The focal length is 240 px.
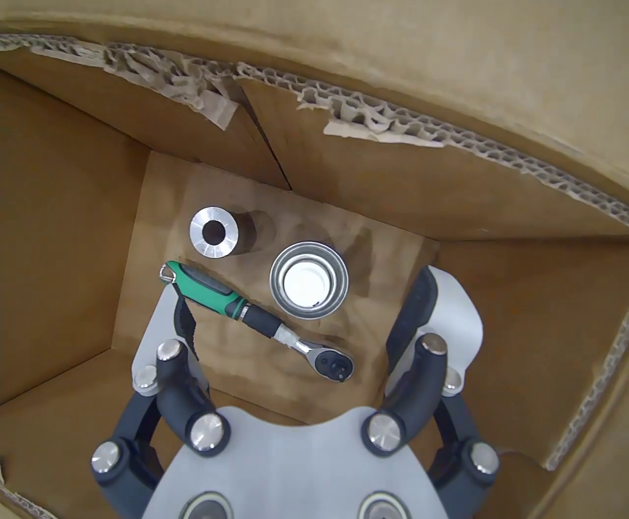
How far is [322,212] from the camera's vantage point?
224 mm

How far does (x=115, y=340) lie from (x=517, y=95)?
1.173 feet

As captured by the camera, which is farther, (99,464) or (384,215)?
(384,215)

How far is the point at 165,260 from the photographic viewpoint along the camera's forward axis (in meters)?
0.242

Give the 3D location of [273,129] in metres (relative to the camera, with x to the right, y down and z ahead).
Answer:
(-0.013, -0.057, 0.099)

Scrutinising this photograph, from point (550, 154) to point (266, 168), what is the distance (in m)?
0.150

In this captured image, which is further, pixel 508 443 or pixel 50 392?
pixel 50 392

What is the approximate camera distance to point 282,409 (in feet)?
0.809

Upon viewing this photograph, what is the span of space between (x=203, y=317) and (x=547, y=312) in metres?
0.259

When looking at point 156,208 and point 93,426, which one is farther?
point 156,208

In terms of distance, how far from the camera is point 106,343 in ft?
0.829

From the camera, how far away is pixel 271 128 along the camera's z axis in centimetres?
9.9

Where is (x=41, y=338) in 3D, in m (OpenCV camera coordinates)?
(-0.211, 0.060, 0.181)

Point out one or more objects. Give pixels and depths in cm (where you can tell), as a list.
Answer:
- round metal tin (309, 278)
- green-handled ratchet wrench (255, 317): 22.0 cm
- bore (214, 239): 18.9 cm

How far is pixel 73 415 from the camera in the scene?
17.9 centimetres

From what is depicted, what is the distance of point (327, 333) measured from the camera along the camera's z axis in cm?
23.6

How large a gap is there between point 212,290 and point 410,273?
18.5cm

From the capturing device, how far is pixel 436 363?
6.9 centimetres
